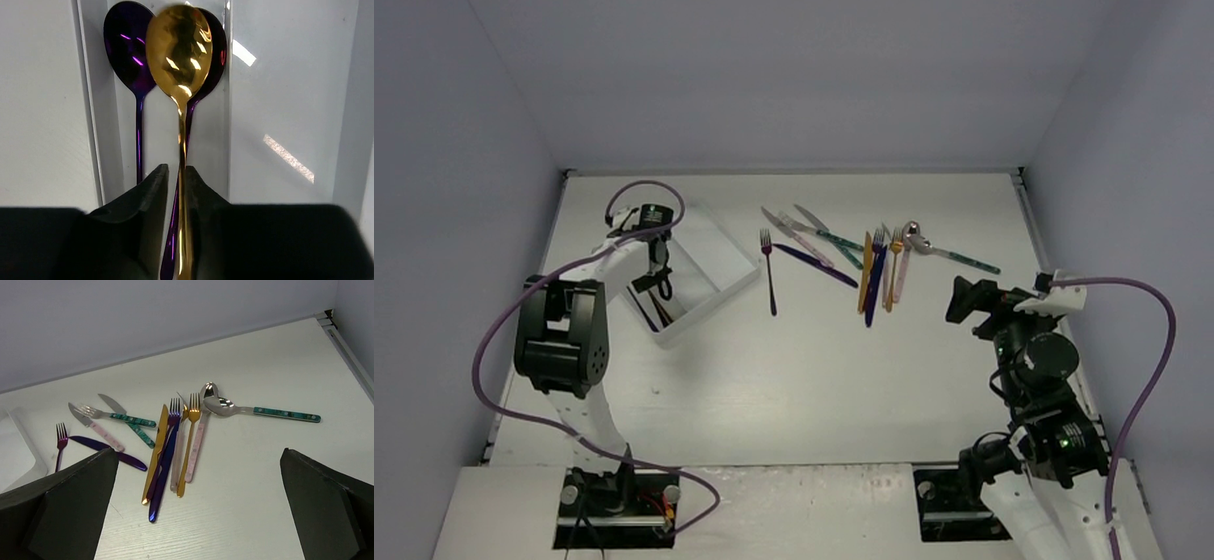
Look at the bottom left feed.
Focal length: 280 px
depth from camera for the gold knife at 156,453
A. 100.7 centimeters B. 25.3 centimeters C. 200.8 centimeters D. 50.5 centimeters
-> D. 50.5 centimeters
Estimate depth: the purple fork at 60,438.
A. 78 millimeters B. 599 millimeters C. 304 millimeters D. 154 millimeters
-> B. 599 millimeters
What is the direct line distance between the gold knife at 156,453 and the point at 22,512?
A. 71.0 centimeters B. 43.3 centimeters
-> B. 43.3 centimeters
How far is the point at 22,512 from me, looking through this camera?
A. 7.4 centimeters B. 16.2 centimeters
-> A. 7.4 centimeters
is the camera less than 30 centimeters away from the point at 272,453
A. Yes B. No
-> B. No
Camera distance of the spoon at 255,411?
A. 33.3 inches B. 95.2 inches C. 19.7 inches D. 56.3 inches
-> C. 19.7 inches
